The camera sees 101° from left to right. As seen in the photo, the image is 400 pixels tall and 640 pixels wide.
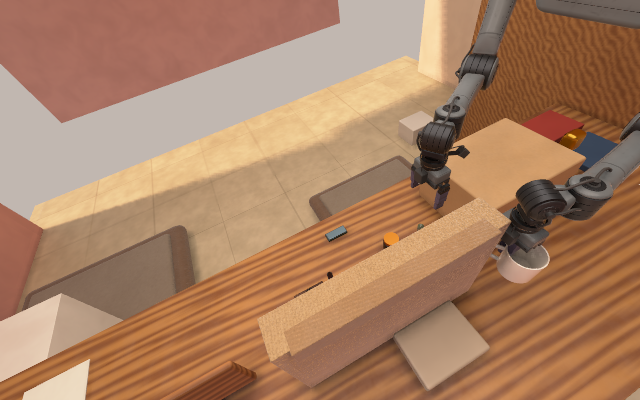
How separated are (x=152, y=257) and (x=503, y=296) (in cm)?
219.6

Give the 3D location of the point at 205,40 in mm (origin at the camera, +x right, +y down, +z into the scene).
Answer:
(-1924, -2680, 4486)

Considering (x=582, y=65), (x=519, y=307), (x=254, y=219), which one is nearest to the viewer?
(x=519, y=307)

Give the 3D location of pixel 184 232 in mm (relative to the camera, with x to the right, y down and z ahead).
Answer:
(-1130, 271, 2228)

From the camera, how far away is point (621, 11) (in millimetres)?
571

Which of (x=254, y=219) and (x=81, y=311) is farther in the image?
(x=254, y=219)

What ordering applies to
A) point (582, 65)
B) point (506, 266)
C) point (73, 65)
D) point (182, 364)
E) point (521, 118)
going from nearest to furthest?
1. point (506, 266)
2. point (182, 364)
3. point (582, 65)
4. point (521, 118)
5. point (73, 65)

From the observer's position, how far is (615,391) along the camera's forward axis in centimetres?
68.7

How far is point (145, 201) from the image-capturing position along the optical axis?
271.3cm

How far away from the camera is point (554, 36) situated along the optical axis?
1335 mm

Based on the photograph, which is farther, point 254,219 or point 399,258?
point 254,219

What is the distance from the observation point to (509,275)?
0.698 meters

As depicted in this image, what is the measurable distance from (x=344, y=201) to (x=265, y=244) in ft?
2.340

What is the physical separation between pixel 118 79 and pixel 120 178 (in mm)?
2327

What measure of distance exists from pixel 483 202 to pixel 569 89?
1.279 metres

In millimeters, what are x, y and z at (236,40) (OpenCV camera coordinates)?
(-1464, -2796, 4682)

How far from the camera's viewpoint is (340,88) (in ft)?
11.662

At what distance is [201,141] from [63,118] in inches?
116.24

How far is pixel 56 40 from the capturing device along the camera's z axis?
12.259 feet

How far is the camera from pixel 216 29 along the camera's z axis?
4456 millimetres

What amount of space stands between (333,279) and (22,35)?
217.80 inches

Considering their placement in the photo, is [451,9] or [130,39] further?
[130,39]

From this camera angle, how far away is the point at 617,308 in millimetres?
802
